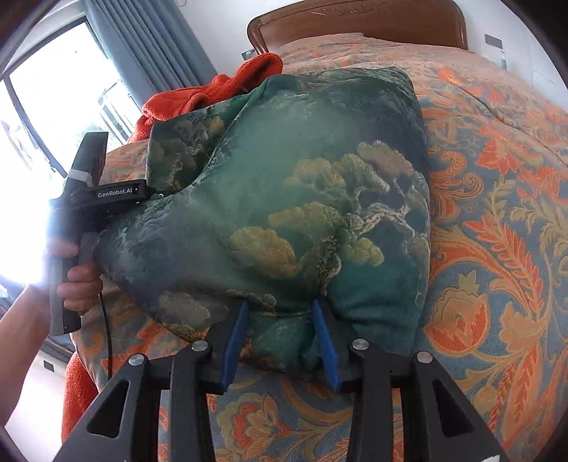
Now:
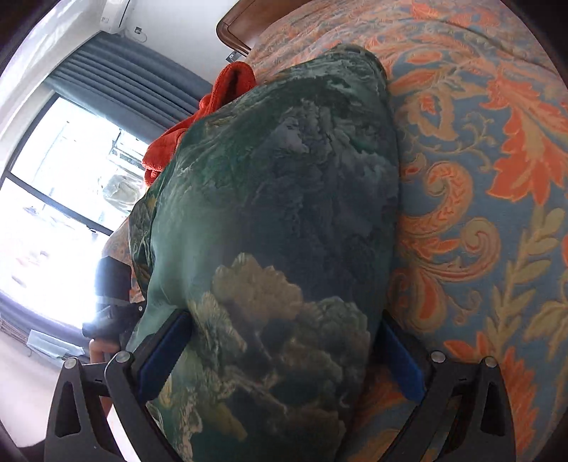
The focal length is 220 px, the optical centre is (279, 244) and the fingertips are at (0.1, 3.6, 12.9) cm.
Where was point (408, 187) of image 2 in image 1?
[430, 158]
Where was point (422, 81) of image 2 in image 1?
[439, 115]
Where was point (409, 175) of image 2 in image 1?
[431, 153]
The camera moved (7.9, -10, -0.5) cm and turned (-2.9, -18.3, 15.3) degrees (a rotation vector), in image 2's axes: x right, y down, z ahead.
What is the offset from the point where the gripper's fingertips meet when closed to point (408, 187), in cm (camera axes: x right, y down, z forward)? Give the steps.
In image 1: (430, 158)
Lens distortion: too large to triangulate
Depth: about 11.1 cm
Right of the camera: about 7.7 cm
Down from the camera: about -3.4 cm
Offset = (right, down, depth) - fingertips = (7.7, -3.4, 11.1) - (0.1, 3.6, 12.9) = (7.6, -7.0, -1.8) cm
If I closed now, would that point be between the fingertips? no
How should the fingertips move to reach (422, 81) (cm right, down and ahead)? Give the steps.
In image 1: (439, 115)
Lens distortion: too large to triangulate
Depth: about 12.2 cm
Right of the camera: about 12.8 cm
Down from the camera: about -14.5 cm
Offset = (right, down, depth) - fingertips = (12.8, -14.5, 12.2) - (0.1, 3.6, 12.9) = (12.7, -18.1, -0.7) cm
If I closed now, would that point be between the fingertips? no
